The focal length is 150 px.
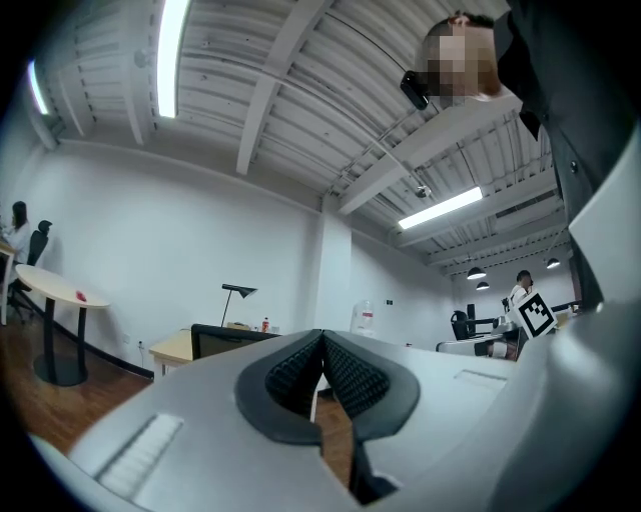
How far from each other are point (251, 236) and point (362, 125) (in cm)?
193.5

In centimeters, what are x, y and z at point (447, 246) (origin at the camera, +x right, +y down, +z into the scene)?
(379.8, -23.2, 371.0)

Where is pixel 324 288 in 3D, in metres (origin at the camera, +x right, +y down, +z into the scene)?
(0.052, 0.452, 1.943)

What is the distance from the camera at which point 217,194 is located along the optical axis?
5.649ft

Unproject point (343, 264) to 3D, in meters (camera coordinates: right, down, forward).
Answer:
(0.343, 0.154, 2.219)

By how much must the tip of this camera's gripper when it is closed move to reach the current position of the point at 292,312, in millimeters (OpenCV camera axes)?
(-367, 723, 1794)

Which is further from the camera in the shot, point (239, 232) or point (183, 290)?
point (239, 232)

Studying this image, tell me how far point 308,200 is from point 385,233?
1.99 m

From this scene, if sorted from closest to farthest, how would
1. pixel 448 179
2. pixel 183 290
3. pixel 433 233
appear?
pixel 183 290 < pixel 448 179 < pixel 433 233

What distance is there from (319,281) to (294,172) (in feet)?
5.62

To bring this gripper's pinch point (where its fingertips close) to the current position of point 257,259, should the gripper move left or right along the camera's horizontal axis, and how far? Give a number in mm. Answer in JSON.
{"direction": "left", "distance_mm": 801}

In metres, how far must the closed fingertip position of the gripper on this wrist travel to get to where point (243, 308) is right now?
1.85

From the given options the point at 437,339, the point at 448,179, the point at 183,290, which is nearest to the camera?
the point at 183,290

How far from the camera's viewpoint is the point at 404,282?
341.5 centimetres

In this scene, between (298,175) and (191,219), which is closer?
(191,219)

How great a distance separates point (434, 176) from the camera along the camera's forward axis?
184.3cm

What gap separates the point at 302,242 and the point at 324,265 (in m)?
0.50

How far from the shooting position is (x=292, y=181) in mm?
2314

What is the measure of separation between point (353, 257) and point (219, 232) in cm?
213.4

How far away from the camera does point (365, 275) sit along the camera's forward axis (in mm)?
2745

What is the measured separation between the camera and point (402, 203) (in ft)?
8.34

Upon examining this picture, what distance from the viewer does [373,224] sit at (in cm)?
315.8

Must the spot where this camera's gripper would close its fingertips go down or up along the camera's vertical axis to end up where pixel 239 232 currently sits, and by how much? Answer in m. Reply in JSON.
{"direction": "up", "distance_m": 0.333}

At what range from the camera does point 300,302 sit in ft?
6.56

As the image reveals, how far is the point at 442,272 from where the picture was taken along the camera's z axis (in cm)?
516.4

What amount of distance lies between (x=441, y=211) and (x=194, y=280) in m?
3.22

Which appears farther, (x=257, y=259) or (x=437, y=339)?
(x=437, y=339)
